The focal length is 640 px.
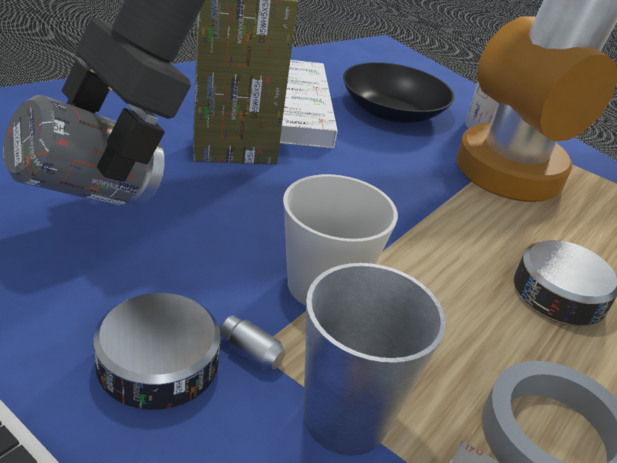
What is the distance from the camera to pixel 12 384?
429 mm

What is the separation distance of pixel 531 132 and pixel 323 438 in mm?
432

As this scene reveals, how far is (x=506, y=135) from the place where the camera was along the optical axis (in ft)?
2.321

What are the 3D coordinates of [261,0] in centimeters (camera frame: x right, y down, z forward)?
(-4.3, -21.4, 59.3)

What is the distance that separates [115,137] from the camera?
1.542 feet

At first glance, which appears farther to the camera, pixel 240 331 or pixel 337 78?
pixel 337 78

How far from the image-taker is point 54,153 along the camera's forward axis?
458mm

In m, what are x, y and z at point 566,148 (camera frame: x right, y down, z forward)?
(0.339, -0.109, 0.841)

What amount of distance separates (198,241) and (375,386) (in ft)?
0.873

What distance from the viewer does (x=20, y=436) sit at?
0.384 m

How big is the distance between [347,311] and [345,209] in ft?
0.461

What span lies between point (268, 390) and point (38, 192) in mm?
309

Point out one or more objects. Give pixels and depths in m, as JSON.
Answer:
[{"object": "jar", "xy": [72, 153], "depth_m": 0.468}, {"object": "cup", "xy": [370, 326], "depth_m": 0.436}, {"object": "can", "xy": [156, 351], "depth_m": 0.424}, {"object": "plug", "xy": [252, 343], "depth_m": 0.460}]

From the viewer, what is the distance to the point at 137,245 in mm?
562

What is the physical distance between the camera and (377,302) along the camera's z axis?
0.427 meters

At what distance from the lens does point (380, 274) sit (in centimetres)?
41.6

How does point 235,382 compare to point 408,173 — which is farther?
point 408,173

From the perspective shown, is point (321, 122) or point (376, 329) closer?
point (376, 329)
